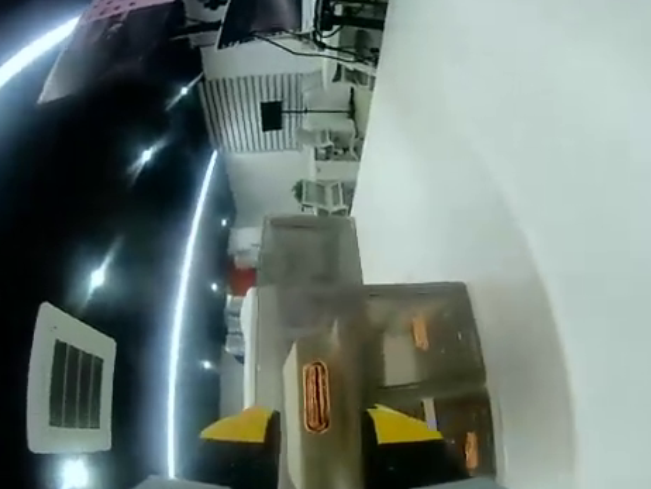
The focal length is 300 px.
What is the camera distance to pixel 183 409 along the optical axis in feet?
11.30

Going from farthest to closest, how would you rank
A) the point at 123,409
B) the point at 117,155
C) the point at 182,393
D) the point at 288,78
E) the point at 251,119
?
the point at 251,119
the point at 288,78
the point at 182,393
the point at 117,155
the point at 123,409

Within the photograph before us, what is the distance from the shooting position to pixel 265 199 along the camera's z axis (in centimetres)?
592.4

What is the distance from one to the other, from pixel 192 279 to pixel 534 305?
4.83 metres

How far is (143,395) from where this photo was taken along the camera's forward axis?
2.52 metres

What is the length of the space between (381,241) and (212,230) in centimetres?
513.9

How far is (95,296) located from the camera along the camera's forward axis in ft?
6.81

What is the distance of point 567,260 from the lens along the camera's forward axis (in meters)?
0.15

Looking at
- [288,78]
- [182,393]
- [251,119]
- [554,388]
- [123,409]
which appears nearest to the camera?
[554,388]

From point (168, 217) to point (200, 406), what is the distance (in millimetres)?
2985

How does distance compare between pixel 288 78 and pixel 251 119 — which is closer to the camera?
pixel 288 78

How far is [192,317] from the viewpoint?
167.20 inches

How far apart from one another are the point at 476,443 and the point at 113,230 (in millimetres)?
3205

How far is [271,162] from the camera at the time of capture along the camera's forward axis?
17.536ft

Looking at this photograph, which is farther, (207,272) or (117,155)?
(207,272)

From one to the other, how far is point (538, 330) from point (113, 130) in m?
3.43

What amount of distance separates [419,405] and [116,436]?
10.269ft

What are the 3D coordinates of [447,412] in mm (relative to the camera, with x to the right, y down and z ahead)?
(107, 143, 212)

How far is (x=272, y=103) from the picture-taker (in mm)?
4485

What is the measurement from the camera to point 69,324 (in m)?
1.34

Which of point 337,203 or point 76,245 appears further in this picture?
point 337,203

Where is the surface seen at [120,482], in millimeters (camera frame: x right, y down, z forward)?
(-1976, 2216, 1612)

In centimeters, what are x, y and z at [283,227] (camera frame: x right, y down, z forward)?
(-2.5, -1.0, 17.9)
